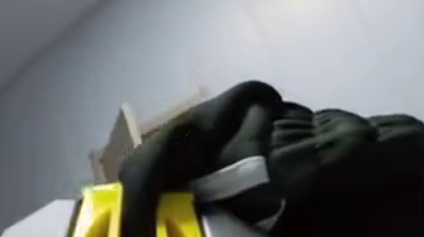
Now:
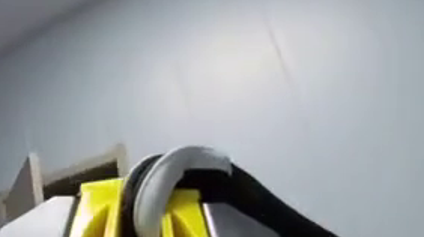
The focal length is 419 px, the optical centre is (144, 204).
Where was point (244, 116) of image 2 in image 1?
[322, 44]
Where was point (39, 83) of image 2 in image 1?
[114, 45]
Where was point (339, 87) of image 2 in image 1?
[409, 4]
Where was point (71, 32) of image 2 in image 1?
out of view
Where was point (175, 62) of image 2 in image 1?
[246, 3]
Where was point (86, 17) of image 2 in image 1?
out of view
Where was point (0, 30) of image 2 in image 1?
[67, 2]
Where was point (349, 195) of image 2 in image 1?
out of view
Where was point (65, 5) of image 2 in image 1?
out of view
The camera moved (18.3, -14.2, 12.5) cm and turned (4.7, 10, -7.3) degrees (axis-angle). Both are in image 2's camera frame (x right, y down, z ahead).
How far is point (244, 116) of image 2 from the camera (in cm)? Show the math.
In image 1: (322, 44)
Lens distortion: too large to triangulate
Depth by eye ≈ 268.3 cm
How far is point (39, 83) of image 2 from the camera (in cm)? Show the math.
In image 1: (114, 45)
Lens distortion: too large to triangulate
Depth by eye ≈ 362.4 cm
